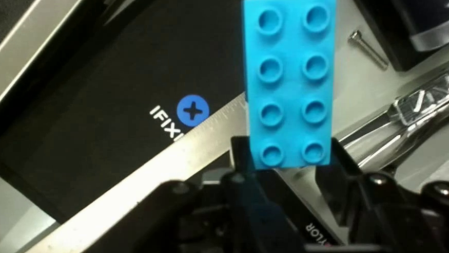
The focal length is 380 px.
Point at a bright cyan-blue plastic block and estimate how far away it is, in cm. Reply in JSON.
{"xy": [292, 82], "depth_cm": 14.0}
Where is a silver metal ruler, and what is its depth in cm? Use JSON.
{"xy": [110, 200], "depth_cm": 27.3}
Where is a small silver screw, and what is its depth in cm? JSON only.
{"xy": [368, 48], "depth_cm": 25.5}
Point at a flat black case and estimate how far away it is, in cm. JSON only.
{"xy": [95, 103], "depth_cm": 26.8}
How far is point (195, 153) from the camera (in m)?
0.269
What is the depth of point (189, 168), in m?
0.270
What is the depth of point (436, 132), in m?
0.254
